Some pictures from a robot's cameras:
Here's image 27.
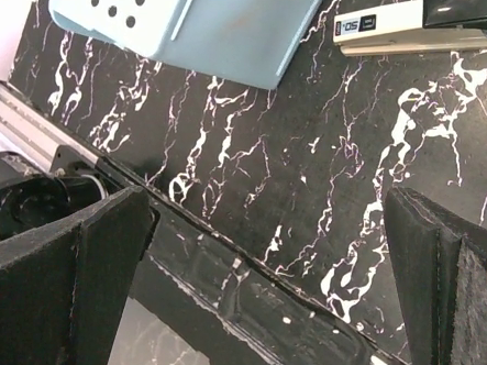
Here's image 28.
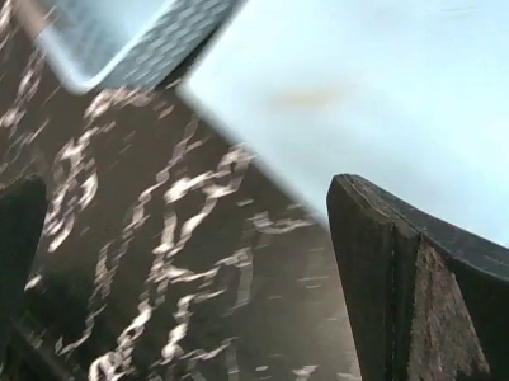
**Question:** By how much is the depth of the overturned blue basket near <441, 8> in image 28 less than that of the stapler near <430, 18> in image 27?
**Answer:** 72 mm

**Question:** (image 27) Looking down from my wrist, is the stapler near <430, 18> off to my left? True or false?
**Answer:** False

